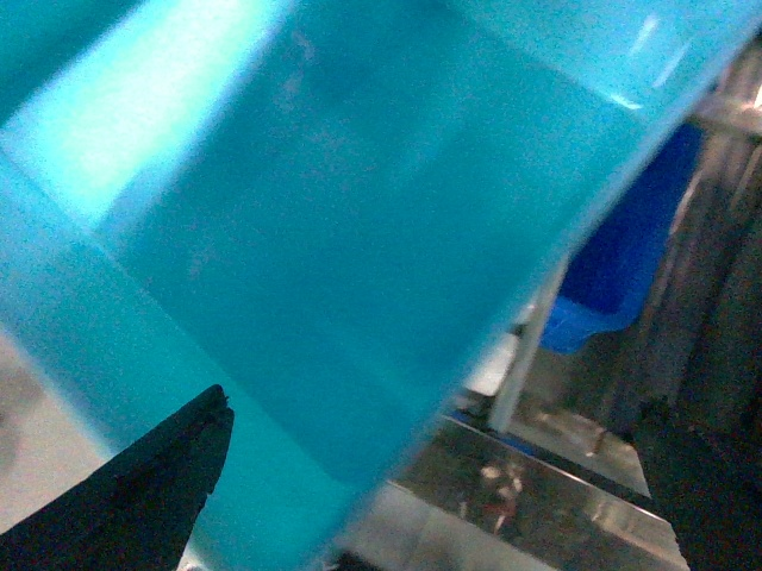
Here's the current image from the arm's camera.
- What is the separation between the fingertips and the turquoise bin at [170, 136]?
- approx. 0.213 m
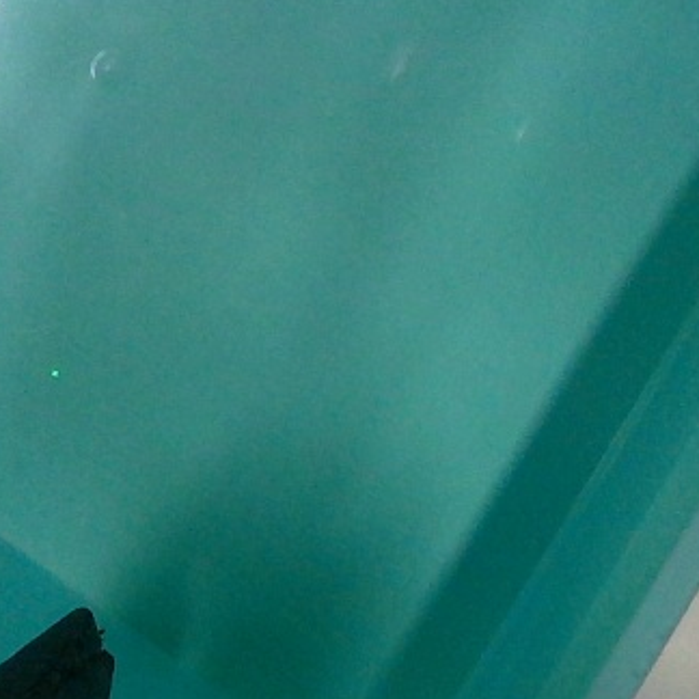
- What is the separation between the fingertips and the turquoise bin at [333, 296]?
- approx. 0.109 m
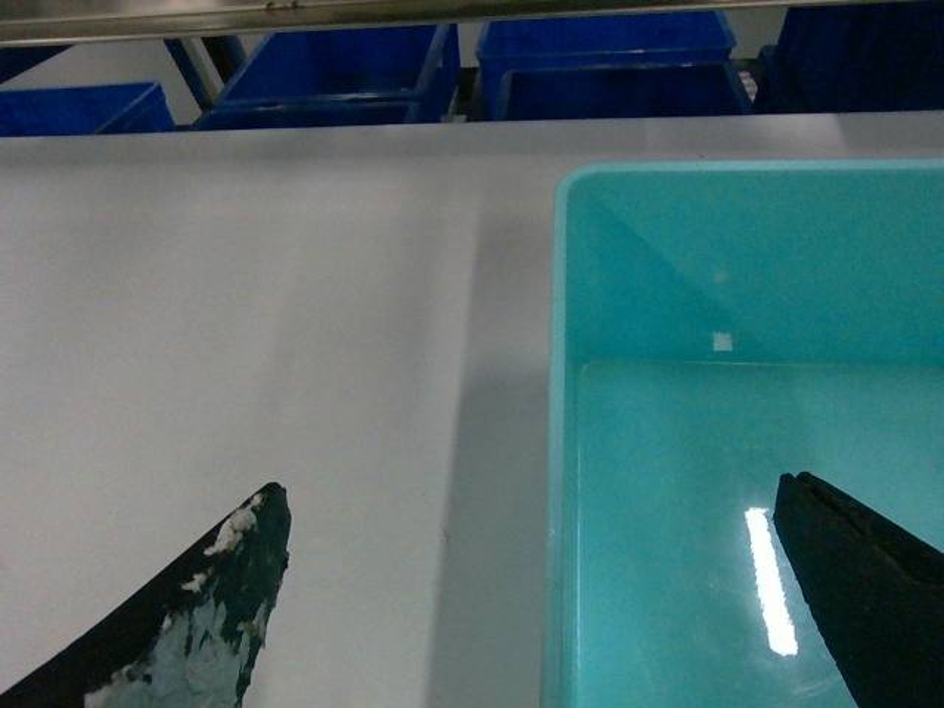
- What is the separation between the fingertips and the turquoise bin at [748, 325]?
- approx. 0.164 m
